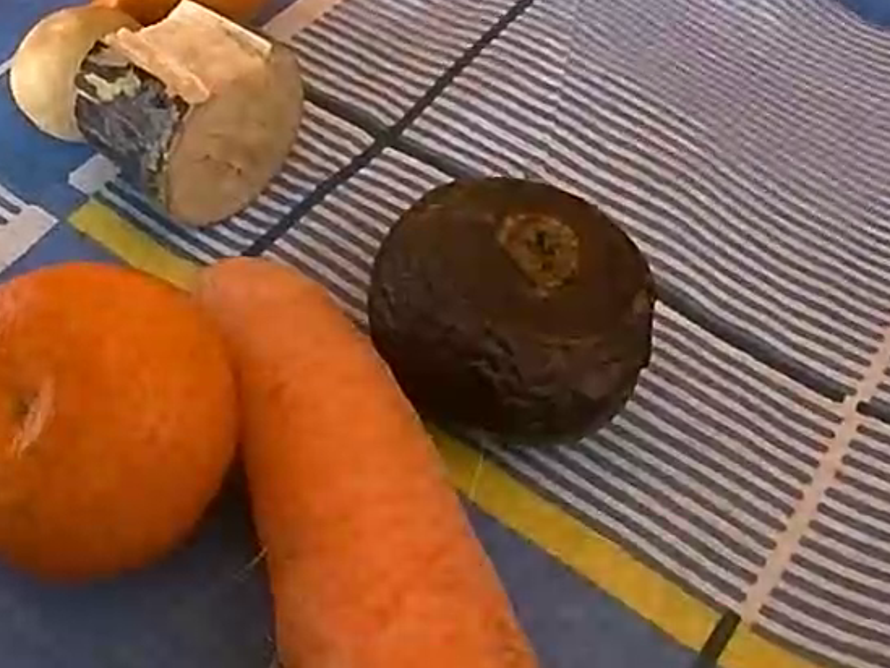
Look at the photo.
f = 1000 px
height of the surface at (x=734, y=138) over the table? About 0 mm.
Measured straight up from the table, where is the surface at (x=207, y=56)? About 25 mm.
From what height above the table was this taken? About 126 mm.
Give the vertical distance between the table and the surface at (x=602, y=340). About 16 mm.
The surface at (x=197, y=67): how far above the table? About 25 mm.
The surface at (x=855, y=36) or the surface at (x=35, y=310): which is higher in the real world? The surface at (x=35, y=310).
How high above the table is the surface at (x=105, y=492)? About 23 mm.
